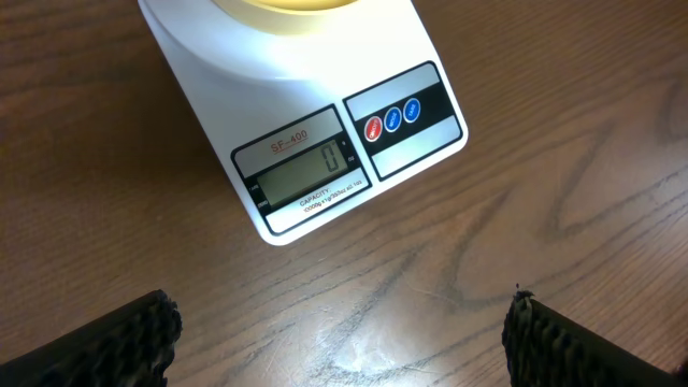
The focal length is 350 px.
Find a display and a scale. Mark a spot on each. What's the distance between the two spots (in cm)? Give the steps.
Display: pixel (287, 182), depth ≈ 20.3 cm
Scale: pixel (326, 106), depth ≈ 20.7 cm
Gap in the image plane ≈ 5.0 cm
Depth gap = 20.7 - 20.3 = 0.4 cm
Total distance = √(gap in the image plane² + depth gap²) = √(5.0² + 0.4²) = 5.0 cm
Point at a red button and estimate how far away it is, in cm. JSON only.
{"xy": [373, 125], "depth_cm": 21.6}
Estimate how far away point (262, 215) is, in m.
0.200
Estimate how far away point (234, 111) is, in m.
0.194
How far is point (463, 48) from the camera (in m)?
0.255
